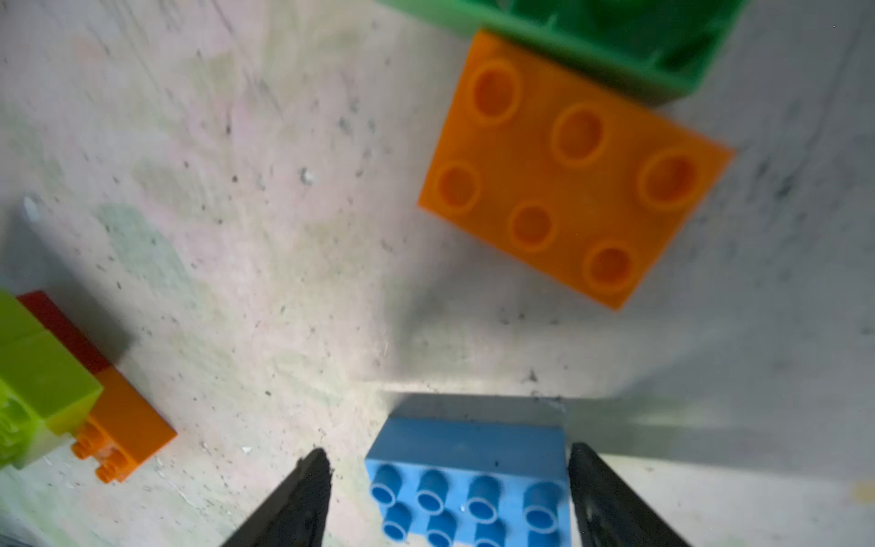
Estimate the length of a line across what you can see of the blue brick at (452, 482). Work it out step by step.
Actual size ≈ 6.0 cm
Edges: (371, 482), (568, 482)
Apparent size = 568 − 371 = 197 px
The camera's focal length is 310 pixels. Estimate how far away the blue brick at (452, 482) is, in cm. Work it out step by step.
Depth = focal length × actual size ÷ apparent size = 310 × 6.0 ÷ 197 = 9.4 cm
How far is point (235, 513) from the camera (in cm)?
18.2
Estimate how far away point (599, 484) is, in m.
0.077
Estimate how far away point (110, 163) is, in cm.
11.6
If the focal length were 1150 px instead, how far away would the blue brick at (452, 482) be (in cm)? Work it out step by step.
Depth = focal length × actual size ÷ apparent size = 1150 × 6.0 ÷ 197 = 35.0 cm
